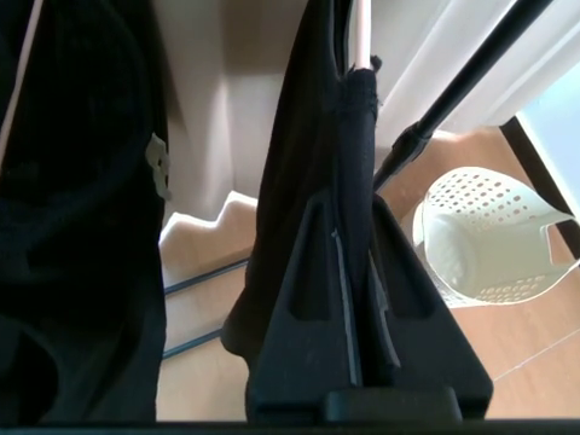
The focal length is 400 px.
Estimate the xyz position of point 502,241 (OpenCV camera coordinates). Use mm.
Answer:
(643, 71, 1140)

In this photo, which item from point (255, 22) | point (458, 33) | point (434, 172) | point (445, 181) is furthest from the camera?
point (434, 172)

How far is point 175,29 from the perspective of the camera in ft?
1.635

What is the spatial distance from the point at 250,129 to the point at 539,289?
810 millimetres

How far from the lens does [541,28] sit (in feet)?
2.849

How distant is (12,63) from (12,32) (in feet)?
0.070

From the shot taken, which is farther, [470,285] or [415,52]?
[470,285]

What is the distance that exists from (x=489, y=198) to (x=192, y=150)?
2.829ft

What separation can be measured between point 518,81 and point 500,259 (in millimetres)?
542

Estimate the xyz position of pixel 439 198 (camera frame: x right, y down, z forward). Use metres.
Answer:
(0.457, -0.058, 1.168)

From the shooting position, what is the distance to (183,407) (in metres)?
1.036

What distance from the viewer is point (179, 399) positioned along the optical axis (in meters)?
1.043

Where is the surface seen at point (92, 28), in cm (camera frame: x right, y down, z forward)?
(-11.3, -10.9, 23.0)

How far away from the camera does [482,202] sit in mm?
1150

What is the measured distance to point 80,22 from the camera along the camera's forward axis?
23.2 centimetres

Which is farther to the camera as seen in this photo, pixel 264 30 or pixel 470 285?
pixel 470 285

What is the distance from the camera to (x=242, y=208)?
1.255 meters

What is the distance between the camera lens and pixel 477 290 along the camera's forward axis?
1125 millimetres

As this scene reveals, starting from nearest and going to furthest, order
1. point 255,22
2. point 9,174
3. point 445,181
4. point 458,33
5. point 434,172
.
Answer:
point 9,174
point 255,22
point 458,33
point 445,181
point 434,172

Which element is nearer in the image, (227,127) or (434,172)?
(227,127)

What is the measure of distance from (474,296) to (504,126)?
76.6 centimetres

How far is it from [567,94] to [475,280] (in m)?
0.694

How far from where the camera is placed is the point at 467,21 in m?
0.668
